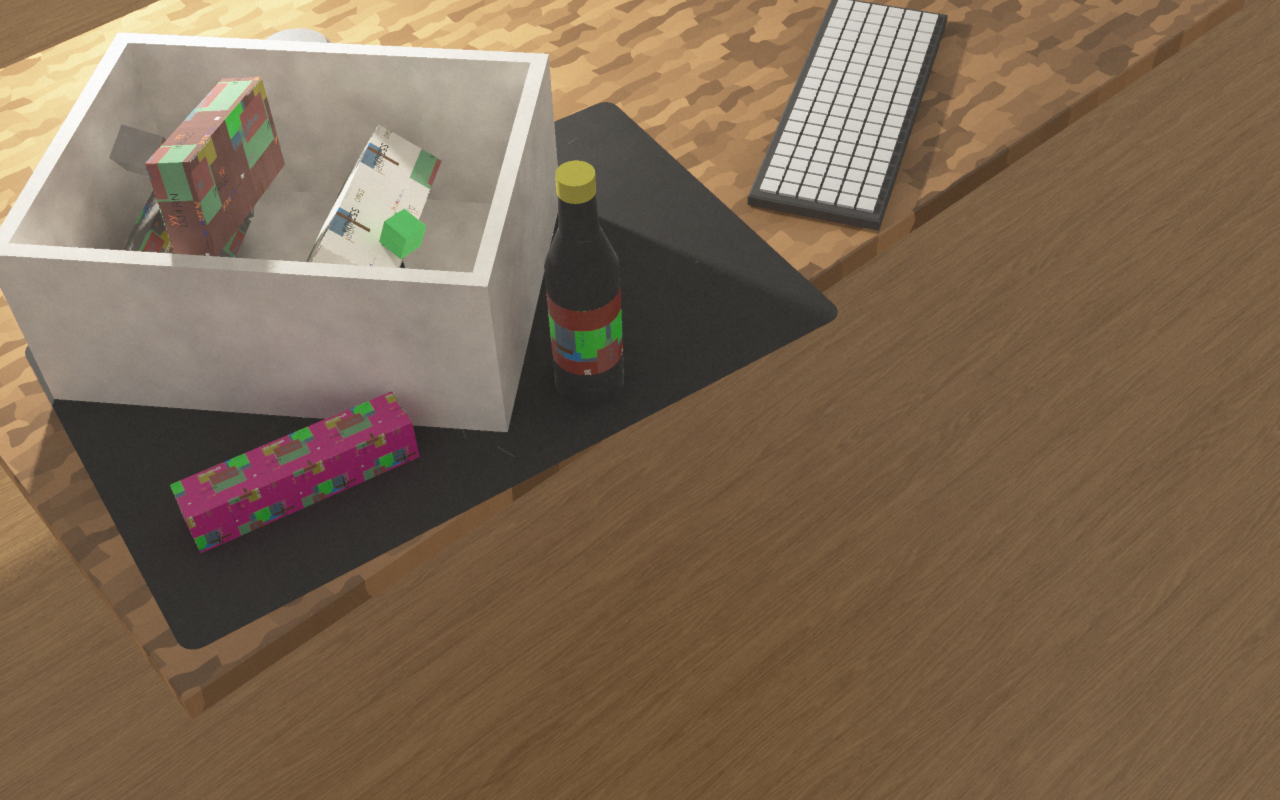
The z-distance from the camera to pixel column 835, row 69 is 1.53 meters.
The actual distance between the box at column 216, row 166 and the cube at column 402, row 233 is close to 0.15 meters.
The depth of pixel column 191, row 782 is 1.92 meters.
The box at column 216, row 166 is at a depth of 1.15 meters.
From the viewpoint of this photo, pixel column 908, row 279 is 2.53 meters away.
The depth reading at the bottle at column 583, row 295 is 1.14 meters.
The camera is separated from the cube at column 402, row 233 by 1.19 meters.
